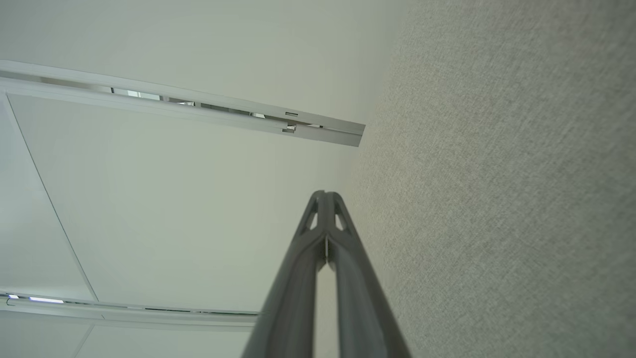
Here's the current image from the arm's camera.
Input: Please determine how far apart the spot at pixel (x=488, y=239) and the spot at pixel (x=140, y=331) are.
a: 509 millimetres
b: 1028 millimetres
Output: b: 1028 millimetres
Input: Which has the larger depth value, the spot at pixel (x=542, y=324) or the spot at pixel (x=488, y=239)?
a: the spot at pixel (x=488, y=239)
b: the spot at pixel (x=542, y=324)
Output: a: the spot at pixel (x=488, y=239)
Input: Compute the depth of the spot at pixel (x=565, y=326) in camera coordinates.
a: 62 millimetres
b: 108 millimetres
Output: b: 108 millimetres
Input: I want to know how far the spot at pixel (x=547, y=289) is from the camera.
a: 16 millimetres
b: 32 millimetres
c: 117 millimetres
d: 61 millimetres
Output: c: 117 millimetres
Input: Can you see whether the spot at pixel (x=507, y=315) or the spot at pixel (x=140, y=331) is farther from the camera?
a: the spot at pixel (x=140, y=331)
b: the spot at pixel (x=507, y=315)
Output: a: the spot at pixel (x=140, y=331)
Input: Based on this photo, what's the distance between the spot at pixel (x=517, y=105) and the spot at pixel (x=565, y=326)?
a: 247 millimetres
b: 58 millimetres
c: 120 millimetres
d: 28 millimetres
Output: c: 120 millimetres
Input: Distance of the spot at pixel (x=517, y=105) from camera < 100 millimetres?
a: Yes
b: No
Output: b: No
